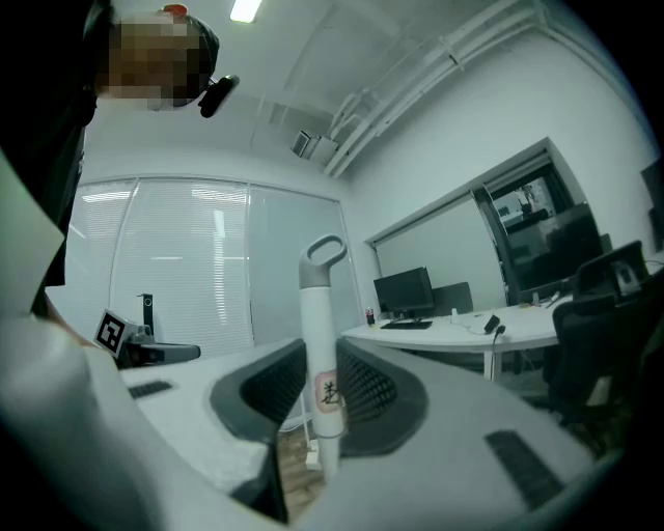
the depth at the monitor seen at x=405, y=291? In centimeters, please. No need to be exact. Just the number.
133
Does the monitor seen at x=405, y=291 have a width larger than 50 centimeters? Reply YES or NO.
NO.
